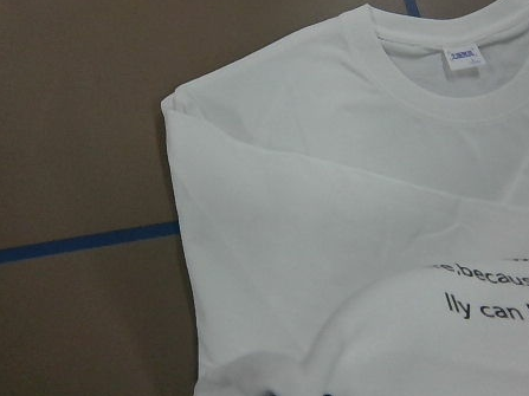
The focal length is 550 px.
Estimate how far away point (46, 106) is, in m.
0.448
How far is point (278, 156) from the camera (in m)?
0.437
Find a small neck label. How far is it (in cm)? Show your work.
Location: (464, 57)
Edge pixels: (447, 60), (481, 54)
Size in the image = sqrt((481 - 447)^2 + (60 - 54)^2) = 35 px
Real size: about 3.0 cm
Depth = focal length * real size / size in the image = 550 * 3.0 / 35 = 47.1 cm
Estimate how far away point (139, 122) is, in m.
0.446
